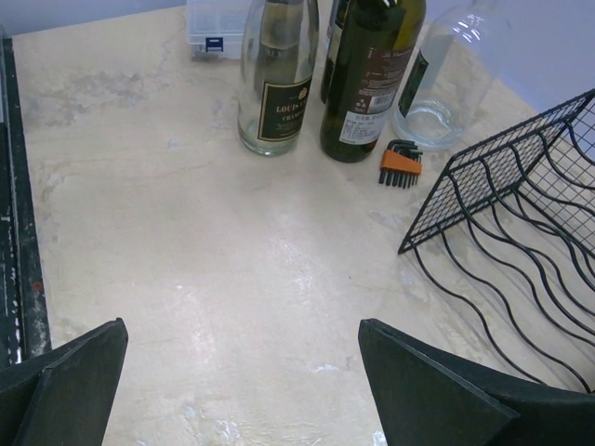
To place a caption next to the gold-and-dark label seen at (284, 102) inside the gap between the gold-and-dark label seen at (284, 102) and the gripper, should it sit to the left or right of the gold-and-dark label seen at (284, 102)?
left
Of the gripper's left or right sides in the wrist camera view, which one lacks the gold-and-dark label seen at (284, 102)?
left
